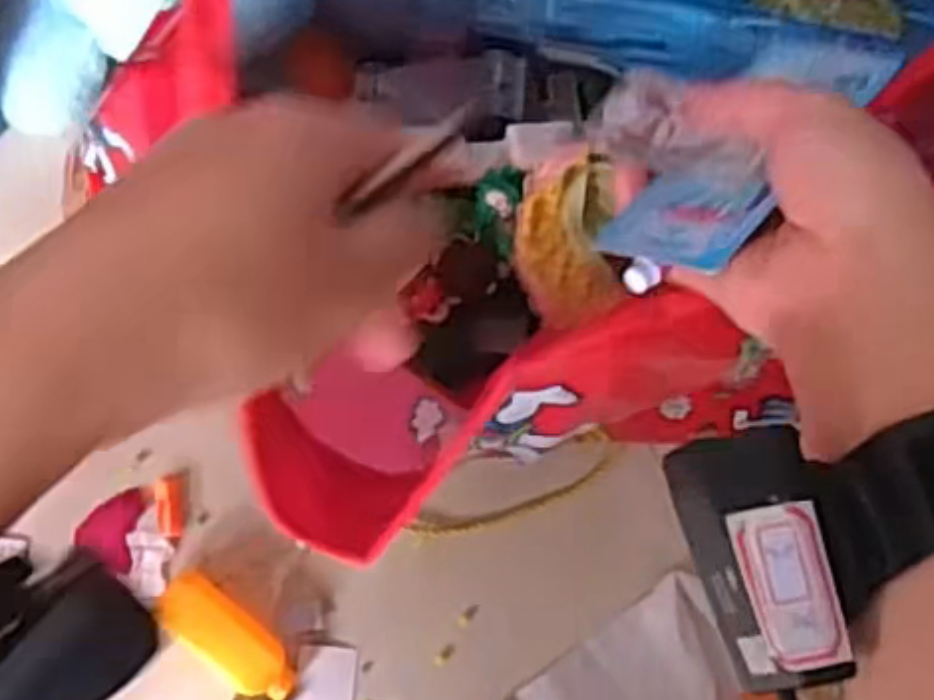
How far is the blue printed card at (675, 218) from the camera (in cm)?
40.3
